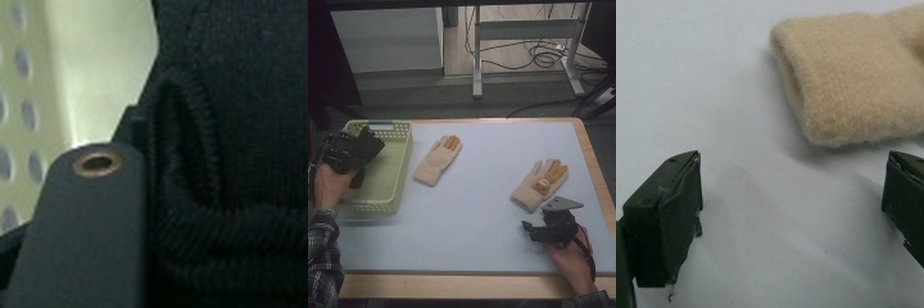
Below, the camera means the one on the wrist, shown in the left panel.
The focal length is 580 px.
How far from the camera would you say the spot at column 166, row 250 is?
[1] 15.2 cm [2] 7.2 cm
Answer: 2
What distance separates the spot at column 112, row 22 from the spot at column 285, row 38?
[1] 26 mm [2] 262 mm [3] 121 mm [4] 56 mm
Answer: 3
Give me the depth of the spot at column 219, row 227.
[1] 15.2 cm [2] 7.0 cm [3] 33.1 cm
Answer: 2
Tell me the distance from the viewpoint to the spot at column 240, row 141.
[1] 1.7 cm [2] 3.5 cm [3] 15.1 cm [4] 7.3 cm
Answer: 4
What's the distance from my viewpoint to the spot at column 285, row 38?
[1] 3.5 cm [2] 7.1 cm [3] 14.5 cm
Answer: 2
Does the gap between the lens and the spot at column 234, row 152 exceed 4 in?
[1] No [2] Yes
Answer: 1
